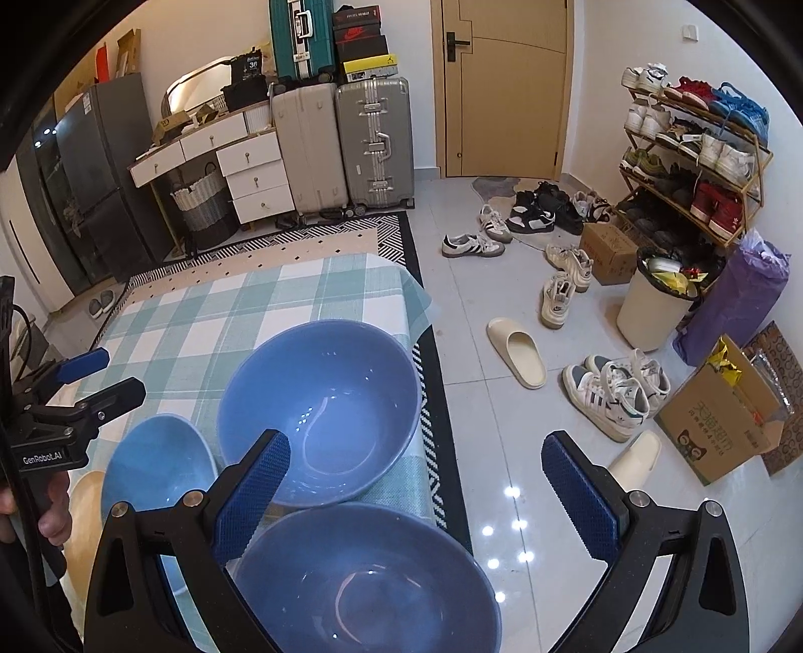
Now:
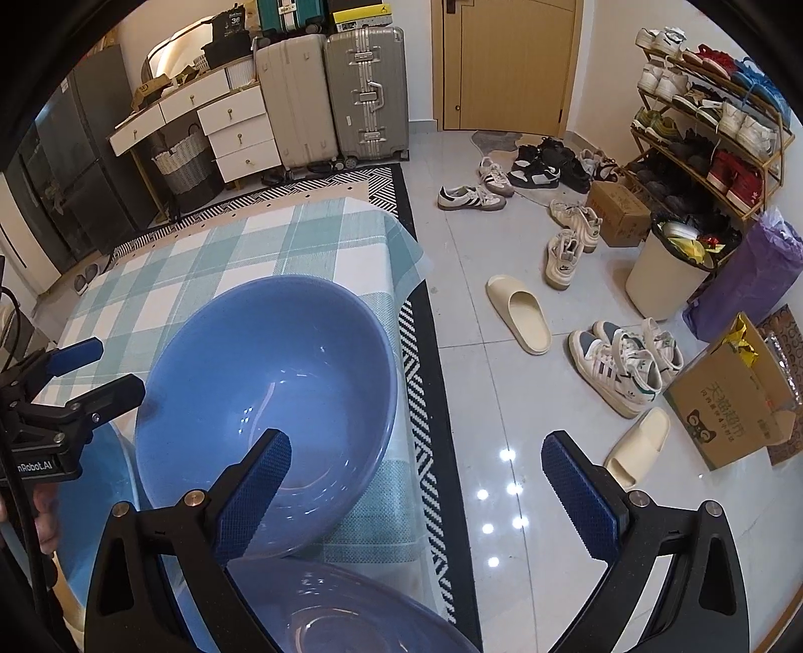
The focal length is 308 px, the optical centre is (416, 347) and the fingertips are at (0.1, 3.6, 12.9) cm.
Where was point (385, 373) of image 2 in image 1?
[412, 390]
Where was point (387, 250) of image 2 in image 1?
[403, 300]
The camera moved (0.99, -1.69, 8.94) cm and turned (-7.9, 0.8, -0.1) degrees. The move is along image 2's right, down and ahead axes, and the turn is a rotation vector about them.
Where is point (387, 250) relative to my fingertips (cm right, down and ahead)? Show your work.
In image 1: (403, 300)
Lens distortion: too large to triangulate
Estimated depth ≈ 34.4 cm
Right of the camera ≈ -3.4 cm
Down from the camera ≈ -11.2 cm
Offset = (right, down, depth) - fingertips = (-3.4, -11.2, 34.4) - (0.1, 3.6, 12.9) = (-3.5, -14.8, 21.5) cm
Is that point where the fingertips would close? no
